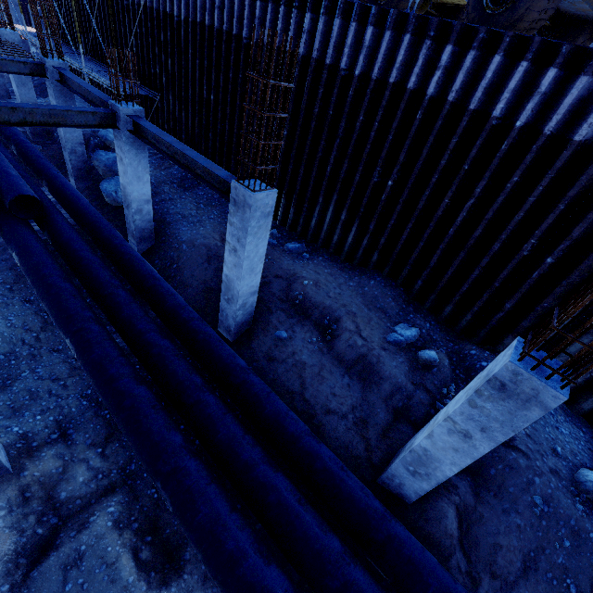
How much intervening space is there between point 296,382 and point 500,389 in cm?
424

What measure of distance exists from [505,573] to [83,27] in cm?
2676

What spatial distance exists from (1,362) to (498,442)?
9.75 m

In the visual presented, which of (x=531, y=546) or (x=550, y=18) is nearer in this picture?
(x=531, y=546)

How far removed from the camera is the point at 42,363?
22.9ft

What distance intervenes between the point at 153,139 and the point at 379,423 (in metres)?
8.45

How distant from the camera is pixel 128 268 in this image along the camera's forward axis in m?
7.26

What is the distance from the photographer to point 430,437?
4.43m

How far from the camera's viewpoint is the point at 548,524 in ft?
17.0

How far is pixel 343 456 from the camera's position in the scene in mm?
5984

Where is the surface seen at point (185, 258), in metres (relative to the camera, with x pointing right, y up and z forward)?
(-3.55, 1.20, 9.52)

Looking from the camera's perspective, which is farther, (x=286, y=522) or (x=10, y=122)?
(x=10, y=122)

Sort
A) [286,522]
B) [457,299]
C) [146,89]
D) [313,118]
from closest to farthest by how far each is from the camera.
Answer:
[286,522], [457,299], [313,118], [146,89]

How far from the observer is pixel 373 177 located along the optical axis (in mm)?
8164

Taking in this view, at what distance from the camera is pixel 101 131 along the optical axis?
14281 millimetres

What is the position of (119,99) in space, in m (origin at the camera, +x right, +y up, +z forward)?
(-4.27, 4.77, 7.18)

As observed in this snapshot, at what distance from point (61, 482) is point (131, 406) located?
84.7 inches

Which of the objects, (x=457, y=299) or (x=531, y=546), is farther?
(x=457, y=299)

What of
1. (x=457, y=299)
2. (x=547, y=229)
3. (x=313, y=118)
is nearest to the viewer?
(x=547, y=229)

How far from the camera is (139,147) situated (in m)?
8.06

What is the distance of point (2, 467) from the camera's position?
4625 mm

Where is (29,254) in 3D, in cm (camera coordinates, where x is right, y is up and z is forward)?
(-608, 96, 674)

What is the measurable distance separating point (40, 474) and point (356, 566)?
5358mm
